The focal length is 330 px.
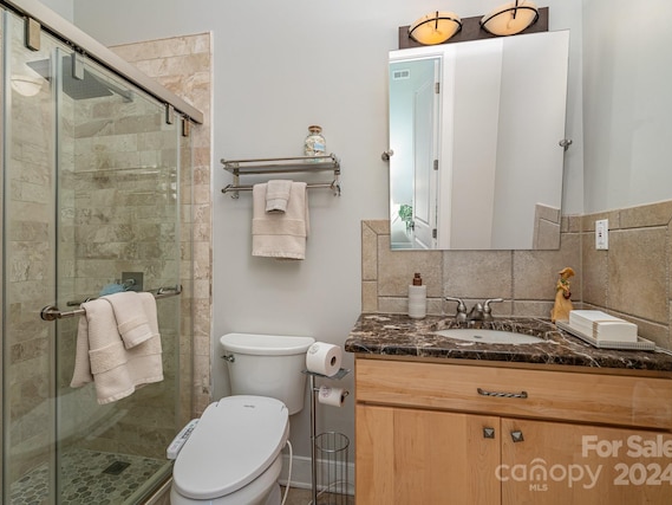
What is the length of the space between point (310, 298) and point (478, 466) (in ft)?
3.06

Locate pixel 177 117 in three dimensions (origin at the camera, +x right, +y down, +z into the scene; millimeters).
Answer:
(-773, -656, 1594)

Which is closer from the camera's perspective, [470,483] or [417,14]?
[470,483]

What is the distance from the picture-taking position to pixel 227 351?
1.52 metres

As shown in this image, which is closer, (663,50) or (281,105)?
(663,50)

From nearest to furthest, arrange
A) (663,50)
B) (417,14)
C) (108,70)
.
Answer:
(663,50) < (108,70) < (417,14)

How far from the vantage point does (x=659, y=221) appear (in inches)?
40.5

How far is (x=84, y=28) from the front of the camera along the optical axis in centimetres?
187

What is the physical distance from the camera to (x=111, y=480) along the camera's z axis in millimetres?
1348

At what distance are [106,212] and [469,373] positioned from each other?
1470 mm

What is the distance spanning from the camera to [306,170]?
1626 mm

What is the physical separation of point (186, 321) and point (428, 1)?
6.31 ft

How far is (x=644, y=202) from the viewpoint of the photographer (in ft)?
3.58

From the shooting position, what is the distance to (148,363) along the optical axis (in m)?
1.27

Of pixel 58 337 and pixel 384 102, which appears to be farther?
pixel 384 102

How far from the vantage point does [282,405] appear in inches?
54.8

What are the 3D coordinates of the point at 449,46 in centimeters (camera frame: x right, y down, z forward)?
(49, -90, 147)

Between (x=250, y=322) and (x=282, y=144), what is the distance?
0.91 metres

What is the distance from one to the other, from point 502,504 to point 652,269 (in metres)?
0.85

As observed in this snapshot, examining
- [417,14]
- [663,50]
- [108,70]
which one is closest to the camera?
[663,50]

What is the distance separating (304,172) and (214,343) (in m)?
1.00

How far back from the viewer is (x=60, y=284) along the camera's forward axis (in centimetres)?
109

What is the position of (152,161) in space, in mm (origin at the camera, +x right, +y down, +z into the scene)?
(-851, -422, 1514)
